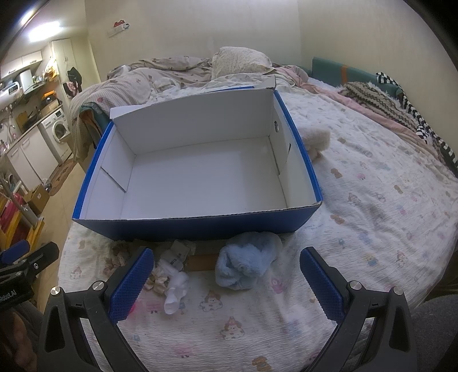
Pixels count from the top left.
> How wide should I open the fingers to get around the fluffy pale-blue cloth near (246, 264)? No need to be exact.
I'd say 2 in.
